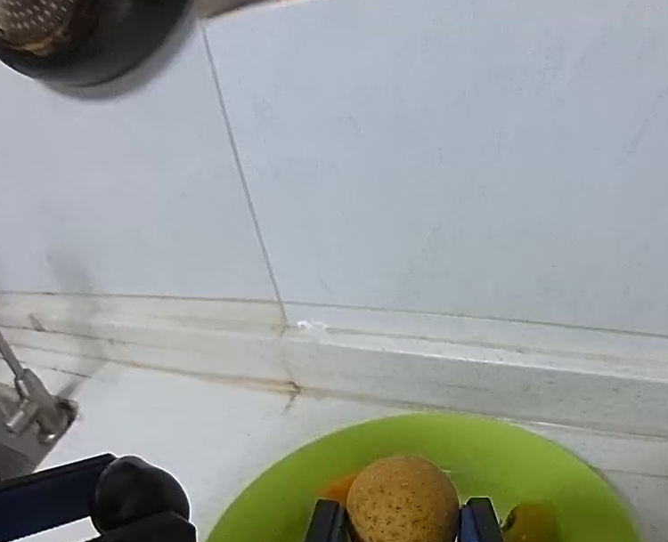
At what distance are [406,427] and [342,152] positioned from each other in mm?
153

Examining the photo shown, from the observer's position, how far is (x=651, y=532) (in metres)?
0.216

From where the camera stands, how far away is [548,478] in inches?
9.59

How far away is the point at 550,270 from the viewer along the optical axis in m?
0.263

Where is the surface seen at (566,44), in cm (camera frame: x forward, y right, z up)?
(20.4, 9.3, 10.0)

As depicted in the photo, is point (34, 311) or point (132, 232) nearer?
point (132, 232)

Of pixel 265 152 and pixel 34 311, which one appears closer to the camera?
pixel 265 152

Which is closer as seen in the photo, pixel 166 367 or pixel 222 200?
pixel 222 200

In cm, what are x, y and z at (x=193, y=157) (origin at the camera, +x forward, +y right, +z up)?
(32.2, -8.5, 7.0)

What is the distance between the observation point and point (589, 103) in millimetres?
213

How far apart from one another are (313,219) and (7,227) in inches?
13.11

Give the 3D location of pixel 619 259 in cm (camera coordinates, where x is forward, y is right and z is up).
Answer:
(24.2, 13.8, 1.0)

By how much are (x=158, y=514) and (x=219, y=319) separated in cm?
25.8

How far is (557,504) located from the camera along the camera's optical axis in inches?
9.09

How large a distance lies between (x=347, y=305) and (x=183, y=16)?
0.198 m

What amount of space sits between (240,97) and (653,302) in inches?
9.49

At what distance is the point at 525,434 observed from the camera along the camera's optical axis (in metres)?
0.266

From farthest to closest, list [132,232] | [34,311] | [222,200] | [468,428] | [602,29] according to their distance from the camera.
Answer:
[34,311]
[132,232]
[222,200]
[468,428]
[602,29]

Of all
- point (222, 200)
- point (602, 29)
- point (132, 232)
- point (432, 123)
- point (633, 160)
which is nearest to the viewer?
point (602, 29)

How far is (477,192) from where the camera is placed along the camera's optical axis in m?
0.259

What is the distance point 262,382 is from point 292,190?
15.1cm

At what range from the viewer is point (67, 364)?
47.8 cm

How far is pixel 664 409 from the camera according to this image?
25.4cm
